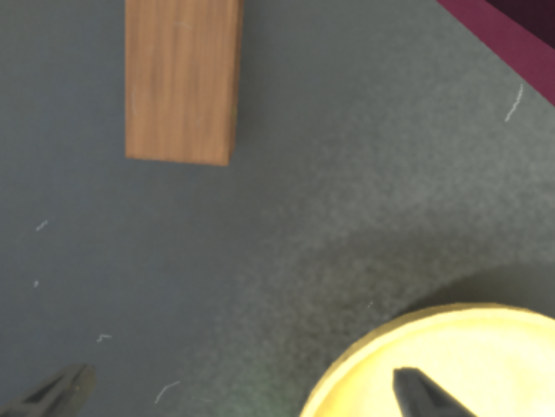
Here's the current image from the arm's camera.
The distance from the camera to the bowl located at 498,380 is 0.200 meters.
Of the block located at 183,20 and the spot at pixel 485,364, the one with the larger depth is the spot at pixel 485,364.
The scene depth at the spot at pixel 538,283 is 0.193 meters.
As the crow flies, the block located at 183,20 to the bowl located at 498,380 is 0.176 meters.
